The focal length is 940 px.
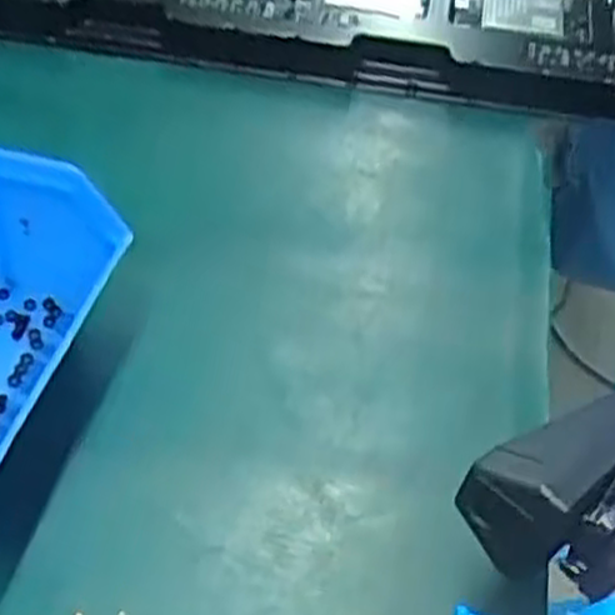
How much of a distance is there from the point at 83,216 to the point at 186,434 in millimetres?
84

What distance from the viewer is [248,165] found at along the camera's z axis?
0.43 metres

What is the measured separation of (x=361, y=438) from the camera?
1.090 feet

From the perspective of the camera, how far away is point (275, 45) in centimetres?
45.9

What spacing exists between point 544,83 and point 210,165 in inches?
6.73

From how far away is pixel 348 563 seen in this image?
29.5cm

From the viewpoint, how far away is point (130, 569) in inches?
11.48

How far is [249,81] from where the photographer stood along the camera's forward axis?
464mm

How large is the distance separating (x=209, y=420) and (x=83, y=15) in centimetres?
24.4

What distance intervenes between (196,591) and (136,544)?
0.084 feet

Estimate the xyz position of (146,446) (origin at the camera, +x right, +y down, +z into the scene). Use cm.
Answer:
(-5.6, 4.8, 32.9)

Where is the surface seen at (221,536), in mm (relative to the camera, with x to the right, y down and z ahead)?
(-28, 74, 304)

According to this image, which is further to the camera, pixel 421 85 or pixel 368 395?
pixel 421 85

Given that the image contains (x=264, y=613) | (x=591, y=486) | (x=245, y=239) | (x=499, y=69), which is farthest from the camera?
(x=499, y=69)

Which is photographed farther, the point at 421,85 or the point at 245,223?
the point at 421,85

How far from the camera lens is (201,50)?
0.47m

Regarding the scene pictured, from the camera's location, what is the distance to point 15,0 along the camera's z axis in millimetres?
482

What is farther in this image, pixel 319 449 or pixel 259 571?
pixel 319 449

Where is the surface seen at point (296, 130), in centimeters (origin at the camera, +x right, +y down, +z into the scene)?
(-0.5, -8.4, 44.9)

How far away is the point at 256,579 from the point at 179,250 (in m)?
0.15

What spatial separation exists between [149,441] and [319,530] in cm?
7.0

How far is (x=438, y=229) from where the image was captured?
16.12 inches

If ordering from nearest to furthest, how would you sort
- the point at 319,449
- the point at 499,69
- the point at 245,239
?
the point at 319,449
the point at 245,239
the point at 499,69
